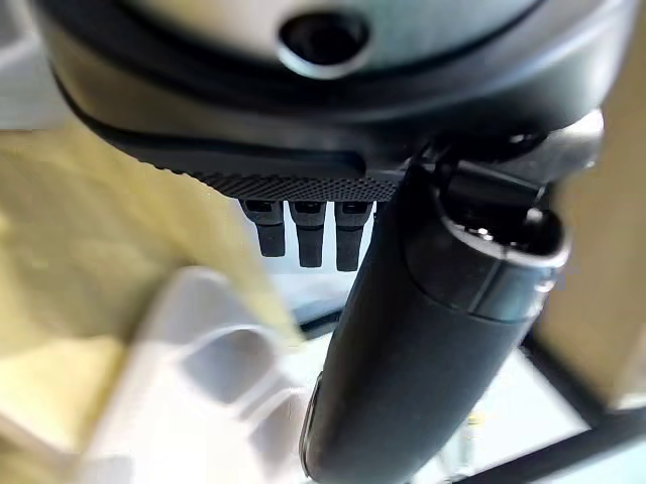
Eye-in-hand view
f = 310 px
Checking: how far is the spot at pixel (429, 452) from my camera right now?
7.9 cm
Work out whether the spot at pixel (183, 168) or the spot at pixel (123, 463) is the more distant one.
the spot at pixel (123, 463)
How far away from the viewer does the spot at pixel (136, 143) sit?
5.5 cm
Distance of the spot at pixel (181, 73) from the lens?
4.5 cm
